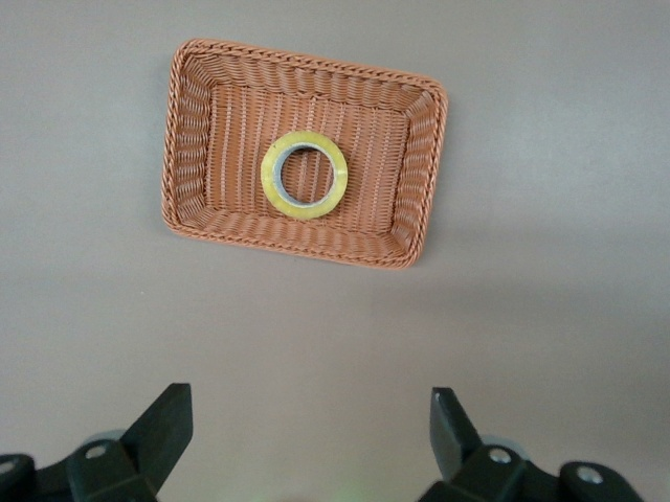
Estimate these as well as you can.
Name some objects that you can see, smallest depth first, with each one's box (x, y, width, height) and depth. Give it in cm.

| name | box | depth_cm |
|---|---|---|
| yellow tape roll | [261, 131, 87, 89] | 52.4 |
| brown wicker basket | [162, 40, 285, 228] | 55.3 |

